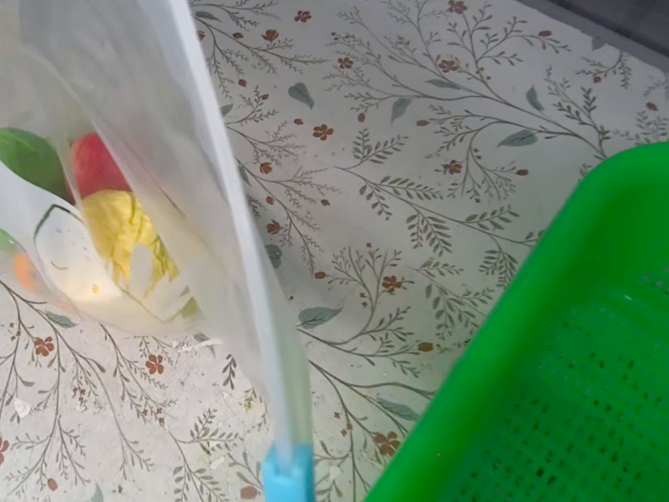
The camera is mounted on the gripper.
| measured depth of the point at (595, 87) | 46.9 centimeters |
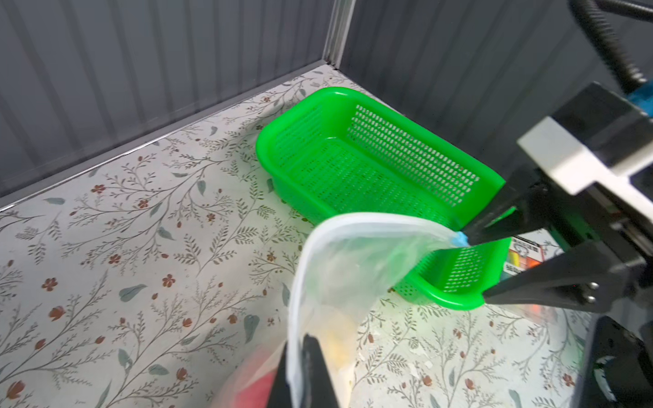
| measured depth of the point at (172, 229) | 44.8 centimeters |
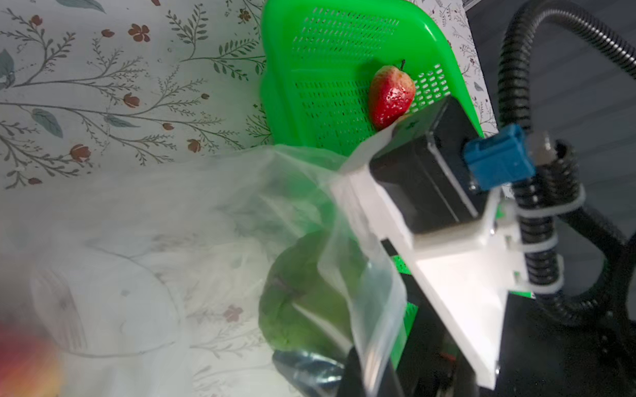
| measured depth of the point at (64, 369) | 22.7 centimeters |
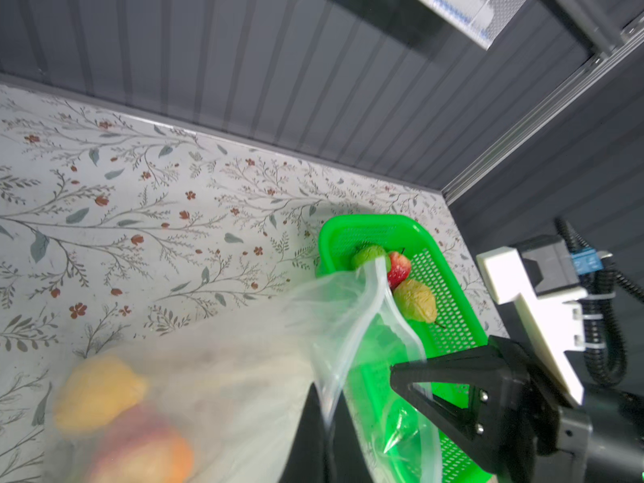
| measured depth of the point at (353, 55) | 50.6 centimeters |
